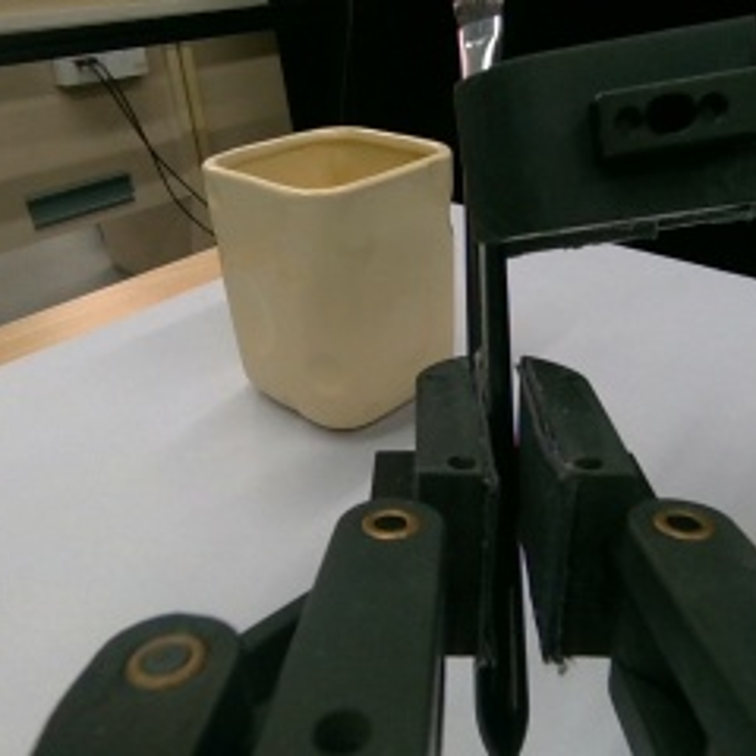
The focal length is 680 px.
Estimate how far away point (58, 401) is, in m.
0.328
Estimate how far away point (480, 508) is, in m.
0.077
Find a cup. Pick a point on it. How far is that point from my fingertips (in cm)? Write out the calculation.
Where the fingertips would meet: pixel (488, 417), depth ≈ 11.2 cm
Cup: pixel (326, 196), depth ≈ 23.5 cm
Ahead = object depth - fingertip depth = 23.5 - 11.2 = 12.3 cm
Right of the fingertips ≈ -4.4 cm
Down from the fingertips ≈ -6.9 cm
Total distance = sqrt(ahead^2 + right^2 + down^2) = sqrt(12.3^2 + (-4.4)^2 + (-6.9)^2) = 14.8 cm
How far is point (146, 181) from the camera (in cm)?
142.0
